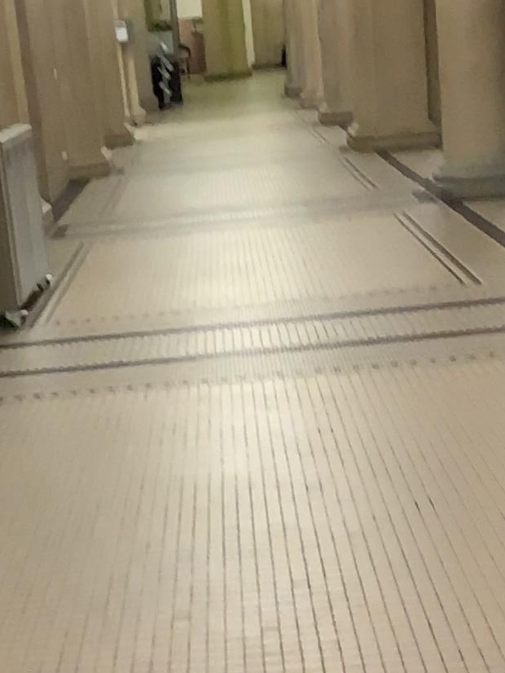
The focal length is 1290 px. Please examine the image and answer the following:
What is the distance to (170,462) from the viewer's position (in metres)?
4.26

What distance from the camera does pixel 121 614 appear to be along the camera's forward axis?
10.5 ft

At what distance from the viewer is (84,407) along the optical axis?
194 inches

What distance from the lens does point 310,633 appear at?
3039 millimetres
